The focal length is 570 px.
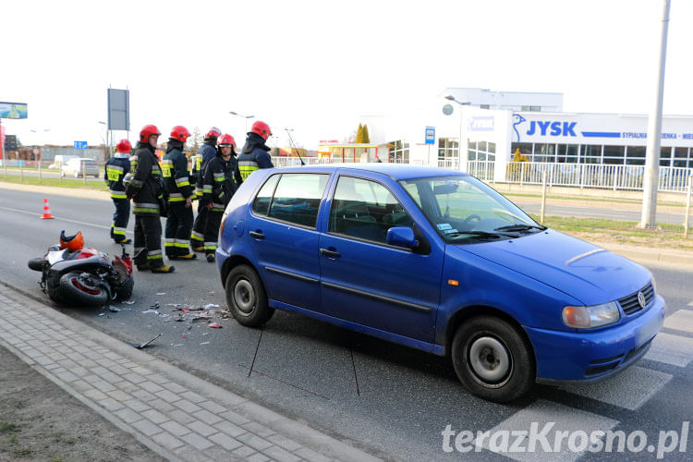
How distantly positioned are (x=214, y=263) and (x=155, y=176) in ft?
5.69

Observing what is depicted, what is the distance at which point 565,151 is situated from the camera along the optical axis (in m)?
36.2

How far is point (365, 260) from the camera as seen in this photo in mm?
4680

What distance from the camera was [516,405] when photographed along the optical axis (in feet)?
13.5

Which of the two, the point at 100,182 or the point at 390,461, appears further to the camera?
the point at 100,182

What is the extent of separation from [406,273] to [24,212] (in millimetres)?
16784

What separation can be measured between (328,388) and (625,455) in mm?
2080

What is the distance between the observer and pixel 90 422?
3549 mm

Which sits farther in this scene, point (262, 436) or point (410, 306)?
point (410, 306)

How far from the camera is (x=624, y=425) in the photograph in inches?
149

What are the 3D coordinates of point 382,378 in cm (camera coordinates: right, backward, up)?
(30, -463, -119)

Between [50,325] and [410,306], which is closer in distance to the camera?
[410,306]

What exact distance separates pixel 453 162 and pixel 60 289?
29811mm

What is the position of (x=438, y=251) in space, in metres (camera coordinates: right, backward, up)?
(0.69, -4.29, -0.16)

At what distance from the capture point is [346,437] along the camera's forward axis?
3.63m

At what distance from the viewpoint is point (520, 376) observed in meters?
3.91

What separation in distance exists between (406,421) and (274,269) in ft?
7.08

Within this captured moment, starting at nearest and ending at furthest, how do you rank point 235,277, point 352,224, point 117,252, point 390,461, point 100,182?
point 390,461
point 352,224
point 235,277
point 117,252
point 100,182

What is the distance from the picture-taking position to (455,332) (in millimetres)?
4281

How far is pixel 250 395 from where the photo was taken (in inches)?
169

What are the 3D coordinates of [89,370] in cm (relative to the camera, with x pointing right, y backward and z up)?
(-200, -444, -109)

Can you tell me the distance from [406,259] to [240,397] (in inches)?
62.8

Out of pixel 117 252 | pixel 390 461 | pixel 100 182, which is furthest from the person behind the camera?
pixel 100 182
